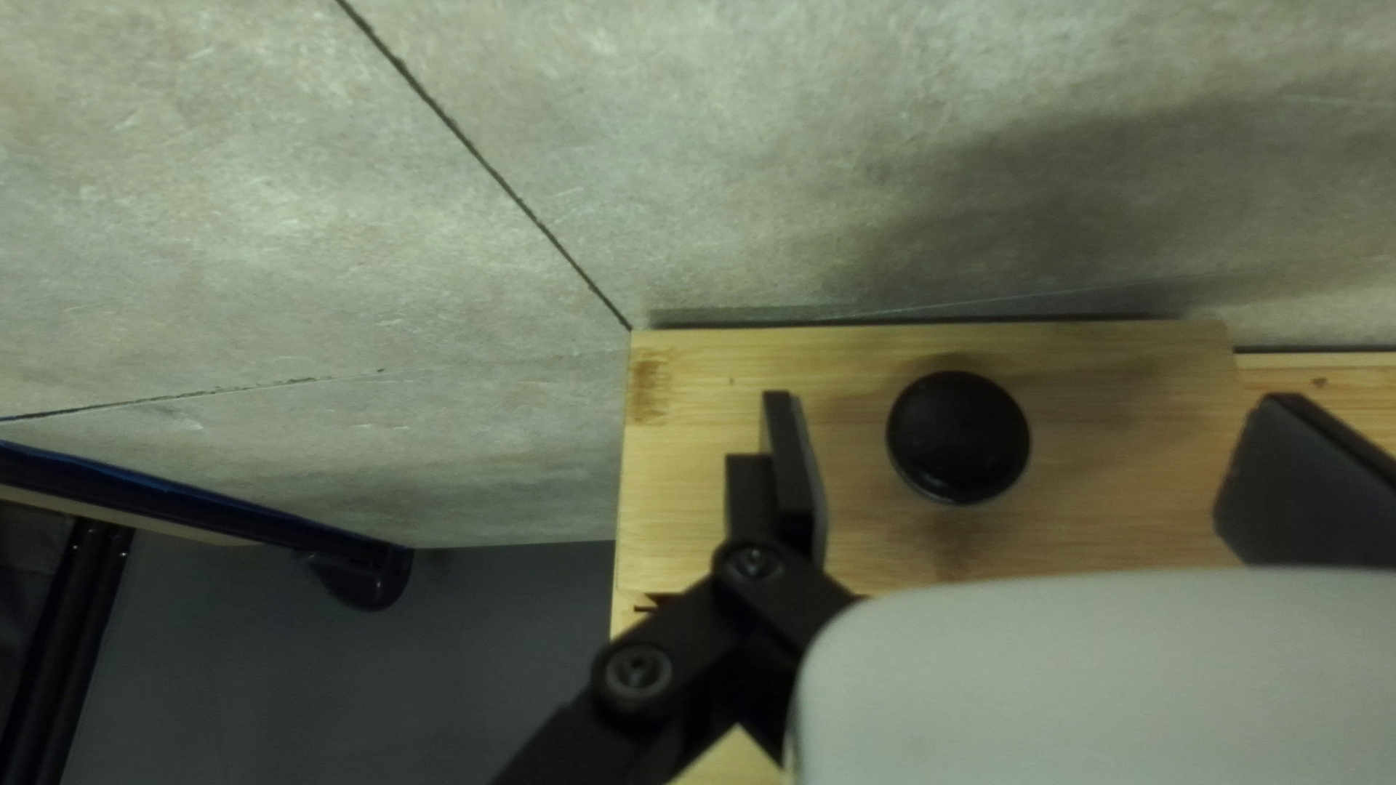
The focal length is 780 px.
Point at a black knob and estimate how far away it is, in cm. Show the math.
Location: (958, 436)
Edge pixels: (889, 414), (1027, 460)
Span in pixels = √((1027 - 889)² + (460 - 414)²) = 145 px
Actual span ≈ 3.4 cm
Depth = focal length × actual span / span in pixels = 780 × 3.4 / 145 = 18.3 cm
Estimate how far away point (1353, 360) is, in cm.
23.1
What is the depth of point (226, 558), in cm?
67.9
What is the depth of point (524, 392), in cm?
28.2
